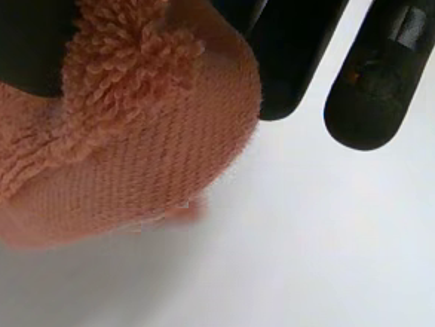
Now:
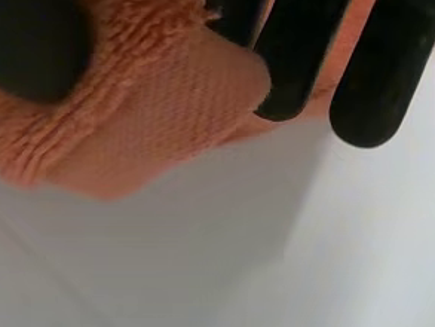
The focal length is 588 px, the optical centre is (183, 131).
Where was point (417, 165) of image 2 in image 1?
[368, 295]
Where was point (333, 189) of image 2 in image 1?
[313, 302]
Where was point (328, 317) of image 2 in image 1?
out of view
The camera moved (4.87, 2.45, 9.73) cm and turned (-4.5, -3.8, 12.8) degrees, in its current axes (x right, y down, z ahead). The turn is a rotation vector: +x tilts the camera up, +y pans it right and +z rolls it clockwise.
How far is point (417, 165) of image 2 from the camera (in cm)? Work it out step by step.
Same point in image 1: (368, 295)
Lens distortion: small
With the camera's turn undone = (368, 295) rotated by (4.5, 3.8, -12.8) degrees = (435, 201)
Parallax in y = 201 − 165 = 36 px
Pixels from centre = 201 − 131 = 70 px
Depth = (focal length × move down − pixels from centre × move ahead) / parallax = (588 × 2.45 − 70 × 9.73) / 36 = (1440.6 − 681.1) / 36 = 759.5 / 36 = 21.1 cm
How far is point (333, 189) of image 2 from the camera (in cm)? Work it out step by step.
Same point in image 1: (313, 302)
Lens distortion: small
With the camera's turn undone = (313, 302) rotated by (4.5, 3.8, -12.8) degrees = (381, 219)
Parallax in x = 381 − 333 = 48 px
Pixels from centre = 381 − 183 = 198 px
Depth = (focal length × move right − pixels from centre × move ahead) / parallax = (588 × 4.87 − 198 × 9.73) / 48 = (2863.56 − 1926.54) / 48 = 937.02 / 48 = 19.5 cm
